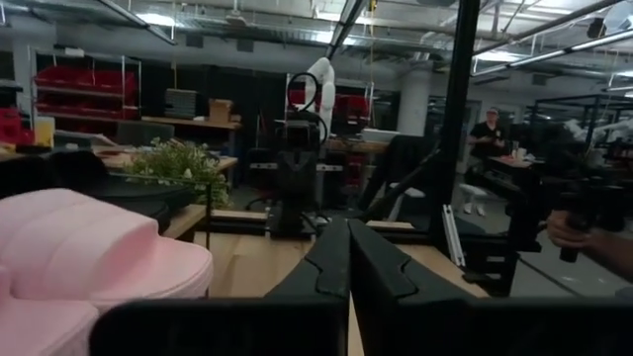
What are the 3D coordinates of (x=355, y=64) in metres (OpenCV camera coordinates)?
(0.597, -1.865, 5.151)

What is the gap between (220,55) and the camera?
15.973 feet

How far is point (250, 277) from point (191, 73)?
16.304 ft

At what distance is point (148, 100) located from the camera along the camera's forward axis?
15.725 ft

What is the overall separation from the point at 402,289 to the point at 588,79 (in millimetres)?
6752

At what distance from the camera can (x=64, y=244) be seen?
181 millimetres

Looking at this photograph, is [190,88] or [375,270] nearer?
[375,270]

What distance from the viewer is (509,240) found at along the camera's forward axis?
0.852m

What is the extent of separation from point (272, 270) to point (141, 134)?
279.8cm

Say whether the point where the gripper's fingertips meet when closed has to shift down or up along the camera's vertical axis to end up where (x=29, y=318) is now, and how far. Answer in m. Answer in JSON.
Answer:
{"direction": "down", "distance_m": 0.047}

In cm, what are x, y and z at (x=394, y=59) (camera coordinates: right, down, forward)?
(122.2, -195.0, 515.6)

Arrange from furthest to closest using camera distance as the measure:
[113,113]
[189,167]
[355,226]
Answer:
[113,113], [189,167], [355,226]

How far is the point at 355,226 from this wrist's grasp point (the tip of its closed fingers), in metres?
0.014

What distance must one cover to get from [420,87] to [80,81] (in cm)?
516.7

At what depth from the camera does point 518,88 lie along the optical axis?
17.002ft

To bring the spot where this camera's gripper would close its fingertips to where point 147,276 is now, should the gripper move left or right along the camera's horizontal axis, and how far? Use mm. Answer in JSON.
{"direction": "left", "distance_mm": 123}

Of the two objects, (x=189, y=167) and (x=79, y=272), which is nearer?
(x=79, y=272)

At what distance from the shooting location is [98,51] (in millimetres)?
4686

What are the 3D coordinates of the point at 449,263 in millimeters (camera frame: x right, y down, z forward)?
(298, 189, 725)

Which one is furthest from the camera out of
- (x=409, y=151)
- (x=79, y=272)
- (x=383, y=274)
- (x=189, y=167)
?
(x=409, y=151)

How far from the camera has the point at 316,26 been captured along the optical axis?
16.247 feet

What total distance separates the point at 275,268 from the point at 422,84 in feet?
16.977

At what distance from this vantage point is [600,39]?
4241 millimetres

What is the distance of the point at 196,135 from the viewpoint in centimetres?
460.0

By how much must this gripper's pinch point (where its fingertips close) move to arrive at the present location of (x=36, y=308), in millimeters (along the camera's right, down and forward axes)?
(-153, 46, 51)

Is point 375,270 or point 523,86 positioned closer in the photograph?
point 375,270

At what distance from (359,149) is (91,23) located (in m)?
4.605
